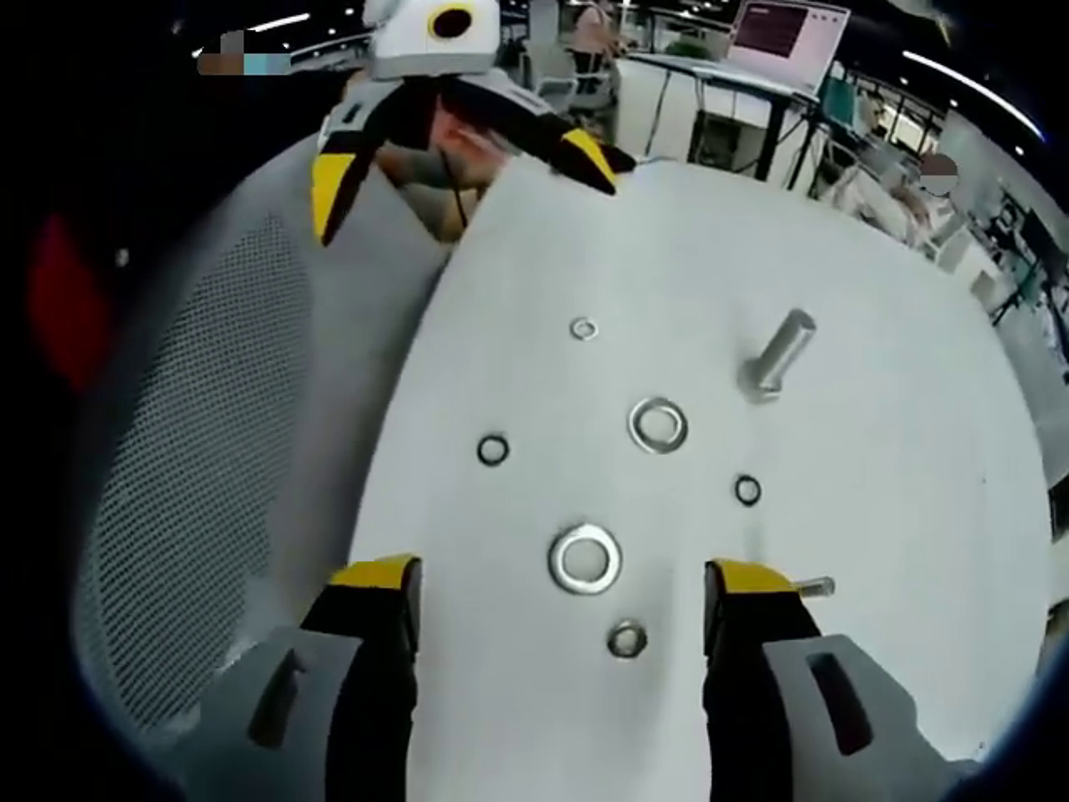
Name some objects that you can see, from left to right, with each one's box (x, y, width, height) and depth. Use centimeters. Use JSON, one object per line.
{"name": "metal flat washer", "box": [548, 523, 75, 72], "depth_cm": 16.4}
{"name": "metal flat washer", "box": [570, 317, 28, 24], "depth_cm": 22.8}
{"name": "metal flat washer", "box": [628, 398, 60, 56], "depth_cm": 18.9}
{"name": "silver metal bolt", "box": [740, 309, 77, 92], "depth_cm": 18.6}
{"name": "silver metal bolt", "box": [793, 576, 42, 22], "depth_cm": 9.3}

